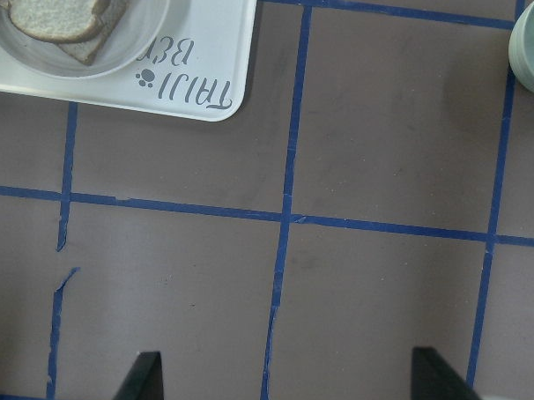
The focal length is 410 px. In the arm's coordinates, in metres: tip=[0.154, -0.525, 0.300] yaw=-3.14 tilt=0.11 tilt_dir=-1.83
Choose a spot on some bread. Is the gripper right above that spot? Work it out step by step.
Bread: at (49, 20)
Going straight down, the gripper lands at: (258, 261)
Gap right in the picture: about -0.204 m
Gap up in the picture: about 0.252 m
Picture right, in the arm's axes = (cos(yaw), sin(yaw)) = (cos(-3.14), sin(-3.14)) = (-1.000, -0.002)
Picture up, in the arm's axes = (-sin(yaw), cos(yaw)) = (0.002, -1.000)
Move = gap right * picture right + gap up * picture up = -0.204 * (-1.000, -0.002) + 0.252 * (0.002, -1.000) = (0.205, -0.252) m
New position = tip + move = (0.154, -0.525) + (0.205, -0.252) = (0.359, -0.777) m
Distance to move = sqrt(0.205^2 + (-0.252)^2) = 0.325 m
Lined up (within 0.02 m)? 0.325 >= 0.02, so no
